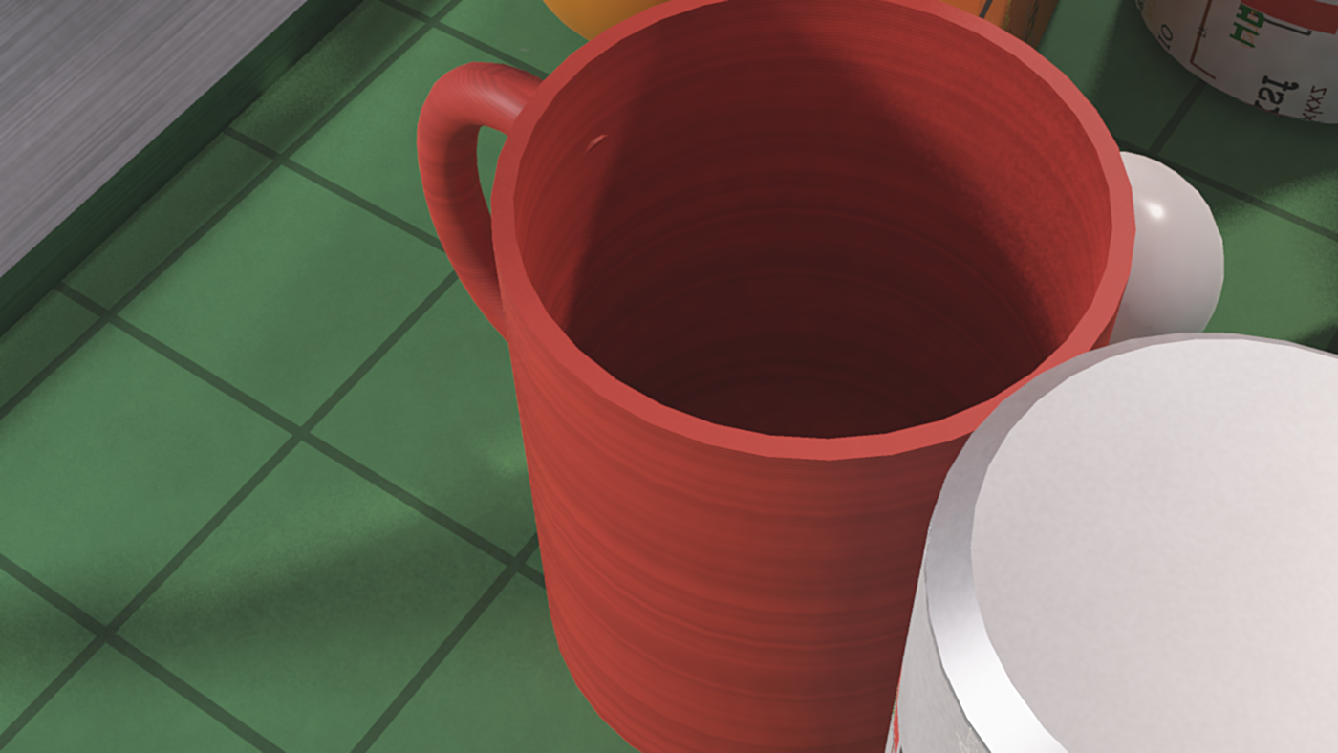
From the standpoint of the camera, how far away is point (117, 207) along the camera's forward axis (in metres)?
0.36

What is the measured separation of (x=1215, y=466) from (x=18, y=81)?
0.28 meters

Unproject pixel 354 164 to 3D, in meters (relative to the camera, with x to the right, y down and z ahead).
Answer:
(-0.068, -0.045, 0.371)

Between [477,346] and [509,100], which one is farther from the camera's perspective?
[477,346]

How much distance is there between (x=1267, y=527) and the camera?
17.2 centimetres

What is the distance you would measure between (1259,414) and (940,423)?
0.04m

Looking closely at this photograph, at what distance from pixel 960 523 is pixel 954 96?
3.98 inches

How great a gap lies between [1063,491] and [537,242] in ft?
0.33

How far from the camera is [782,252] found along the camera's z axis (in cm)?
29.9

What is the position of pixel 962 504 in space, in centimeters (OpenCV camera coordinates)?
(3.0, 1.3, 17.6)

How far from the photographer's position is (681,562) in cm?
23.0

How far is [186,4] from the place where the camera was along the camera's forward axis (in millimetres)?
384

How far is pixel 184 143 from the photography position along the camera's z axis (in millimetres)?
369

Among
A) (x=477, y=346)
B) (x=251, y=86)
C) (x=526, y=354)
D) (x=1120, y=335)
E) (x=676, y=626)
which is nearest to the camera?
(x=526, y=354)

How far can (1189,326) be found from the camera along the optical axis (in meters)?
0.31

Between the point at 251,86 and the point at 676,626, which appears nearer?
the point at 676,626

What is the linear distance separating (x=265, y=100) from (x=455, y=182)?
11.2 cm

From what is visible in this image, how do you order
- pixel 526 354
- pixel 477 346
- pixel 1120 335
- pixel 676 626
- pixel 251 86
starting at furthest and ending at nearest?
1. pixel 251 86
2. pixel 477 346
3. pixel 1120 335
4. pixel 676 626
5. pixel 526 354

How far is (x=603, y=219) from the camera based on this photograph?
0.890ft

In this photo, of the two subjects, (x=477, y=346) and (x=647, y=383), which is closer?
(x=647, y=383)

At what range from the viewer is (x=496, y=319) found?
30.8 cm

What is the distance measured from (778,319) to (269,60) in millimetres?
141

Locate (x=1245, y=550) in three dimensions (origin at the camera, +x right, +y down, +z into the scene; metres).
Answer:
(0.057, 0.017, 0.171)
